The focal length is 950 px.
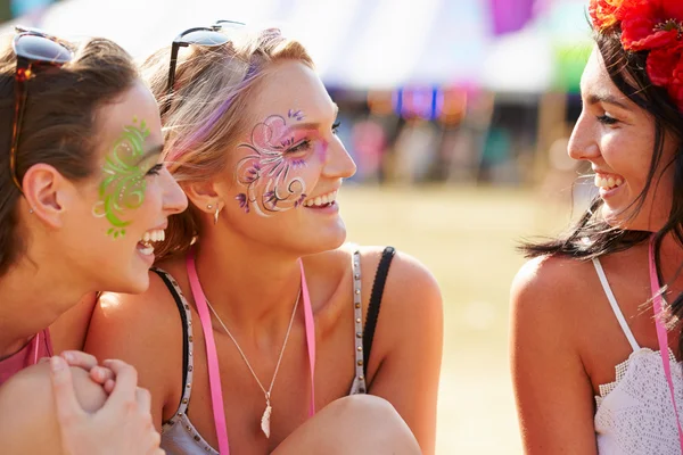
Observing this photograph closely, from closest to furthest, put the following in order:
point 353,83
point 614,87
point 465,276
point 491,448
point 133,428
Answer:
point 133,428 < point 614,87 < point 491,448 < point 465,276 < point 353,83

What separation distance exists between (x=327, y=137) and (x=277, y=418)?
36.1 inches

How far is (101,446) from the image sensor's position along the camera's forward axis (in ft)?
7.02

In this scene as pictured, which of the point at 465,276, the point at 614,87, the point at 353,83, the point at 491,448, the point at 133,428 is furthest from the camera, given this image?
the point at 353,83

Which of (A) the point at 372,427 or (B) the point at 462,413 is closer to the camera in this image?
(A) the point at 372,427

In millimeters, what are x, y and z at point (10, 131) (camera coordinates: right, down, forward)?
(-785, -228, 2246)

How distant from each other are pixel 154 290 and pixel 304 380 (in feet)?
1.89

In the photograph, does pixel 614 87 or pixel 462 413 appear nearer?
pixel 614 87

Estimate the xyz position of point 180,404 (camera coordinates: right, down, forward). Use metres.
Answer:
(-0.50, 0.54, 2.91)

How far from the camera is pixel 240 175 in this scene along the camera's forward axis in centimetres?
301

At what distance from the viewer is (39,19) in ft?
34.7

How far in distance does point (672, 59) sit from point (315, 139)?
109cm

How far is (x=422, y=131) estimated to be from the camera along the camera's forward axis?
24500mm

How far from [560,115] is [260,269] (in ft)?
70.5

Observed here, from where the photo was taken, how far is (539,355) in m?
2.93

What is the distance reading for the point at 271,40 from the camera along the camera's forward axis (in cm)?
304

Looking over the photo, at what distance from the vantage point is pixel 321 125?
301 centimetres

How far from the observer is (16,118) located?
88.0 inches

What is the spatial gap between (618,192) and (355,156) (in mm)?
21895

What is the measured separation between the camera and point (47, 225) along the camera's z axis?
2340 mm

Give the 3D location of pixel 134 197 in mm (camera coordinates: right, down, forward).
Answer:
(-535, -78, 2449)

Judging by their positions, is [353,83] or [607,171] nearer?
[607,171]

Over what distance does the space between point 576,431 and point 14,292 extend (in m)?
1.66
